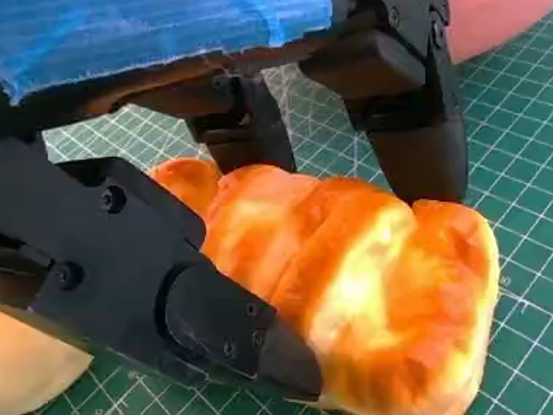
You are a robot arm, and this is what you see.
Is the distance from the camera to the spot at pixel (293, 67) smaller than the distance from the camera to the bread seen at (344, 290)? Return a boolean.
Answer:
False
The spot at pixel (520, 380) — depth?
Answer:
Approx. 5.6 in
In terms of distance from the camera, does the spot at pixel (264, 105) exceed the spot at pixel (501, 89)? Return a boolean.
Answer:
False
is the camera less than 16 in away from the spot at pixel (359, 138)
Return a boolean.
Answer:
True
